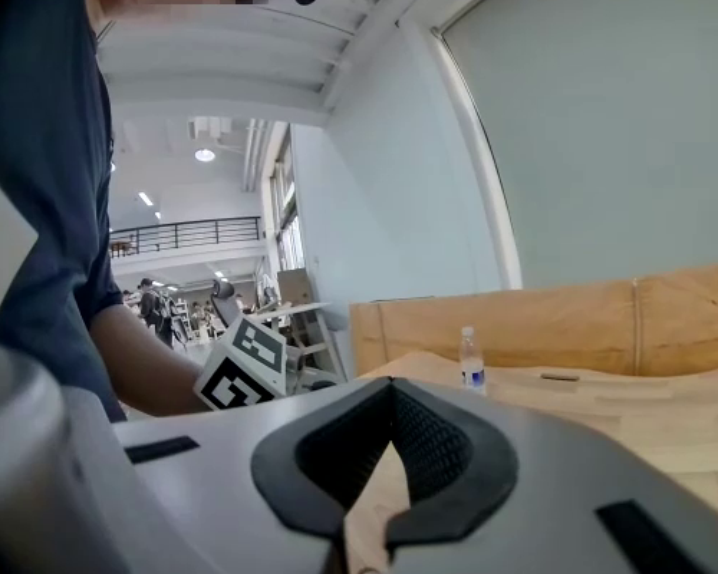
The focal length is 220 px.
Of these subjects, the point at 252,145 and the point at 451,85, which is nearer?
the point at 451,85

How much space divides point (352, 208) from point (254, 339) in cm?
157.4

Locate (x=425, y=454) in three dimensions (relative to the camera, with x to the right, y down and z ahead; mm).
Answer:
(26, 72, 78)

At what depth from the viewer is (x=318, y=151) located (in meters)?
2.078

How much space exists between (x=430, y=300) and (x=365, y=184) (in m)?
0.954

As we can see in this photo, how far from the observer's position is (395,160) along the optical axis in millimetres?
1135

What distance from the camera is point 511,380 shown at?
0.563 m

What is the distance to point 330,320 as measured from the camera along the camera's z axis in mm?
2366

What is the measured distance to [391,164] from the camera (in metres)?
1.173

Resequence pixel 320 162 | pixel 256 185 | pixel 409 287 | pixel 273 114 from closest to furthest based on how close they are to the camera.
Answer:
pixel 409 287 < pixel 273 114 < pixel 320 162 < pixel 256 185

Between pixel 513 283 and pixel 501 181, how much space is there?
0.471m

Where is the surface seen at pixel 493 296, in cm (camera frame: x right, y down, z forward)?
(49.8, 4.0, 71.5)

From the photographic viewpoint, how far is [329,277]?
7.277 feet

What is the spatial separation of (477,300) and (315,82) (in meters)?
2.261

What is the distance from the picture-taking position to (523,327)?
62.0cm

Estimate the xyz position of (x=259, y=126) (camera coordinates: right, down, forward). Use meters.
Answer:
(-2.380, -3.514, 4.106)

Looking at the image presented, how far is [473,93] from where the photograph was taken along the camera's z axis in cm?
76.8

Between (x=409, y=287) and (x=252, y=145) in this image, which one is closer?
(x=409, y=287)

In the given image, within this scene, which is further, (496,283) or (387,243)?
(387,243)

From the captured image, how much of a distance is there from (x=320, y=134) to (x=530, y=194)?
2.088m

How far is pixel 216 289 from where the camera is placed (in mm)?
1906

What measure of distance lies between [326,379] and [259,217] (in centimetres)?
709.0

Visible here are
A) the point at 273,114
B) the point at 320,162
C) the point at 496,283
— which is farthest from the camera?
the point at 320,162
